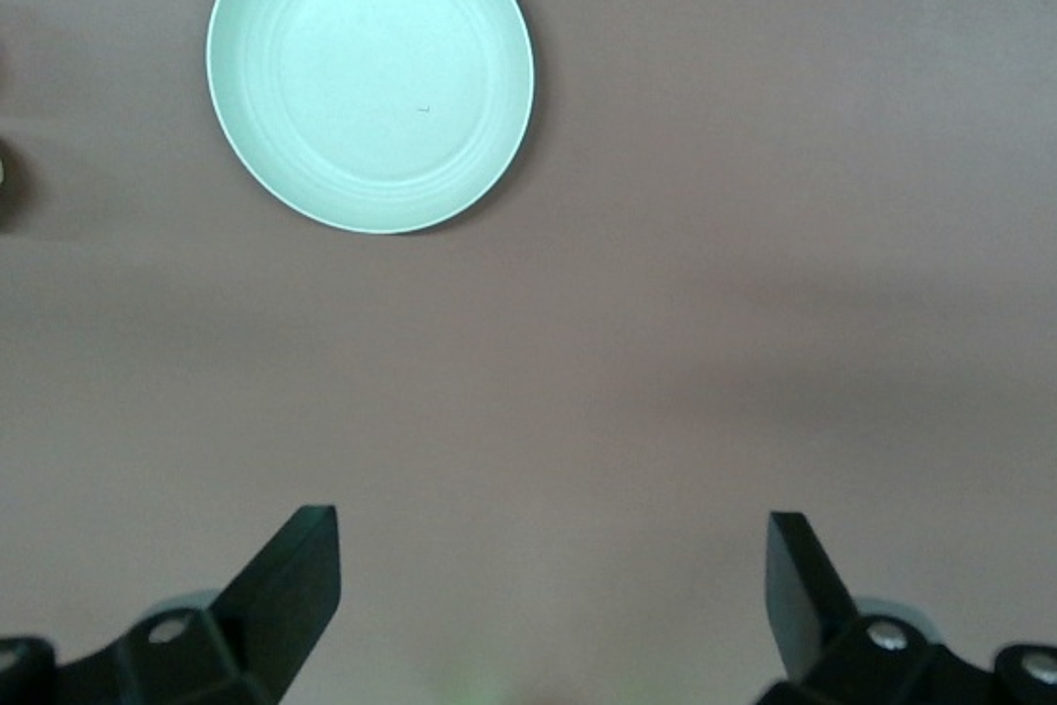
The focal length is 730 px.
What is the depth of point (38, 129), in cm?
53.4
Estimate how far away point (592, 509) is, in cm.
61.0
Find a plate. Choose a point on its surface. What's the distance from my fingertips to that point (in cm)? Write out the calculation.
Where the fingertips would meet: pixel (559, 525), depth ≈ 16.4 cm
Plate: pixel (370, 66), depth ≈ 52.7 cm
Ahead = object depth - fingertip depth = 52.7 - 16.4 = 36.3 cm
Right of the fingertips ≈ -16.1 cm
Down from the fingertips ≈ -19.9 cm
Total distance = √(ahead² + right² + down²) = √(36.3² + (-16.1)² + (-19.9)²) = 44.4 cm
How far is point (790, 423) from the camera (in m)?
0.596
